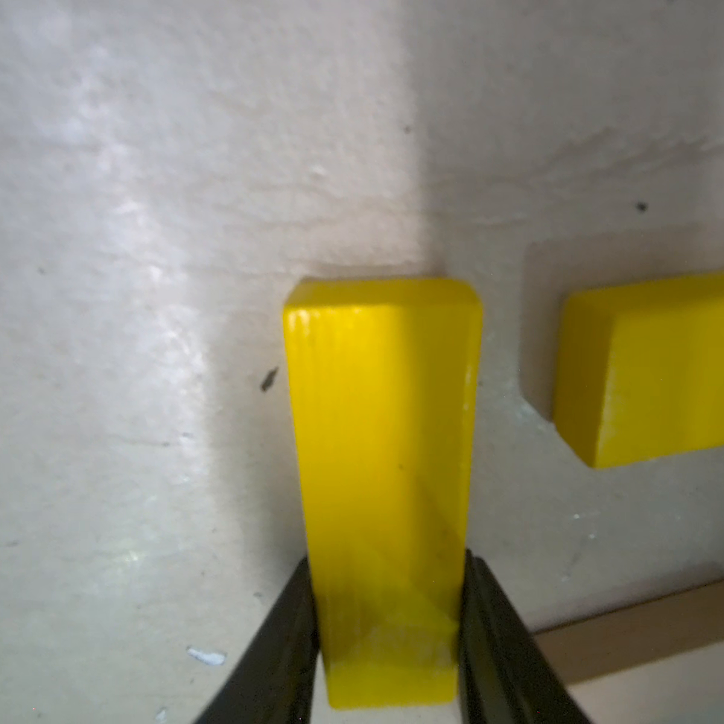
<question>So is the yellow plank @ (393, 443) closer to the fingertips, or the pale wood block @ (666, 654)?</question>
<answer>That would be the yellow plank.</answer>
